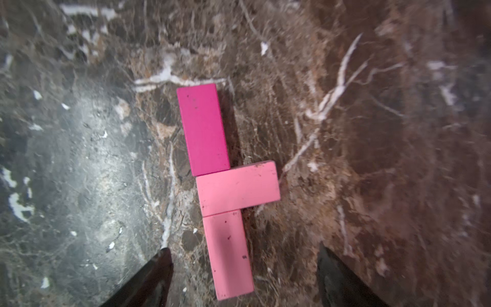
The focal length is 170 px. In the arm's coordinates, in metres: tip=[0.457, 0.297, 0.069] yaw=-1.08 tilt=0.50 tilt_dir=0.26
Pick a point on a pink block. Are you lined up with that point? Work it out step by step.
Pink block: at (228, 254)
Spot straight below the gripper: (238, 229)
Error right in the picture ≈ -0.007 m
Error up in the picture ≈ -0.018 m
Picture right, in the arm's axes = (cos(yaw), sin(yaw)) = (cos(-1.08), sin(-1.08)) = (0.471, -0.882)
Picture up, in the arm's axes = (-sin(yaw), cos(yaw)) = (0.882, 0.471)
Move = error right × picture right + error up × picture up = -0.007 × (0.471, -0.882) + (-0.018) × (0.882, 0.471) = (-0.019, -0.002) m
New position = tip + move = (0.457, 0.297) + (-0.019, -0.002) = (0.438, 0.295) m
Distance to move = √((-0.019)² + (-0.002)²) = 0.019 m
Lined up (within 0.02 m)? 0.019 < 0.02, so yes
